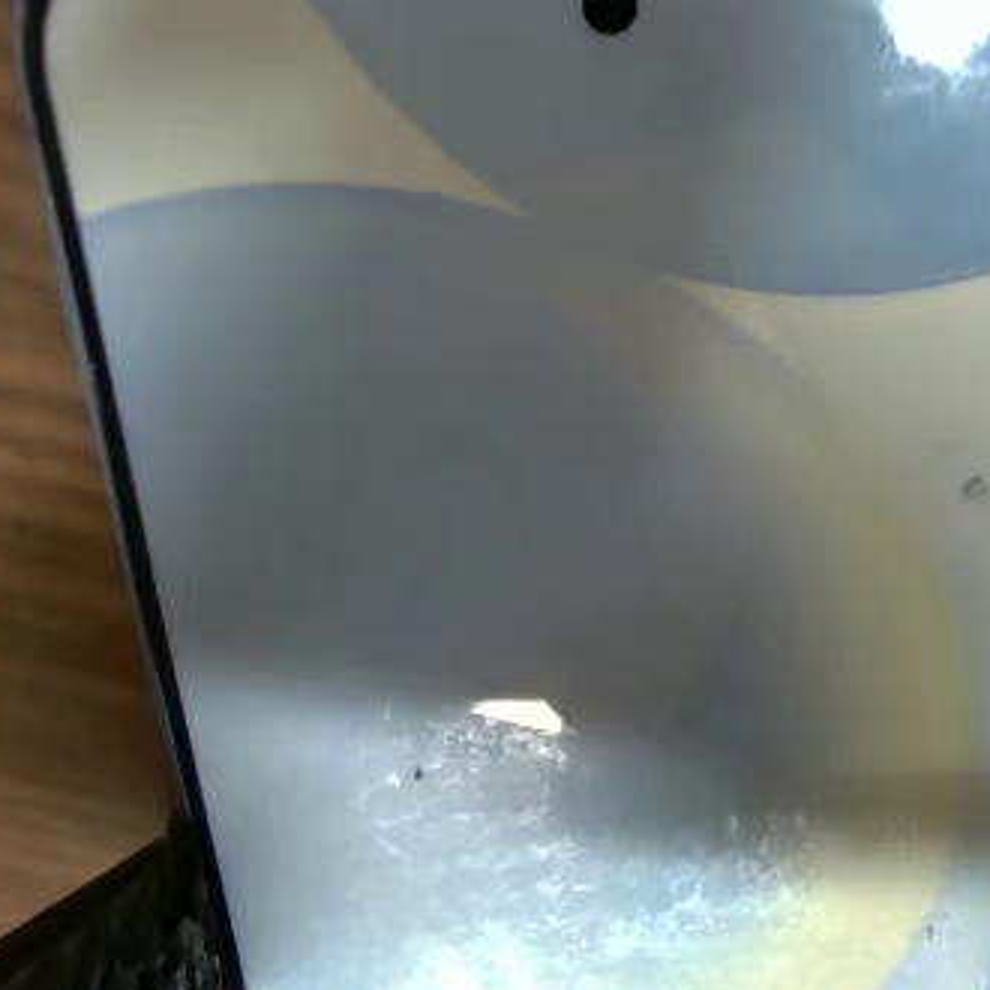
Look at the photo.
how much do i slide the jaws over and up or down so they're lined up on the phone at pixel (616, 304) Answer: To line the gripper up with the phone, it should move 0.000 meters to the left and 0.057 meters up.
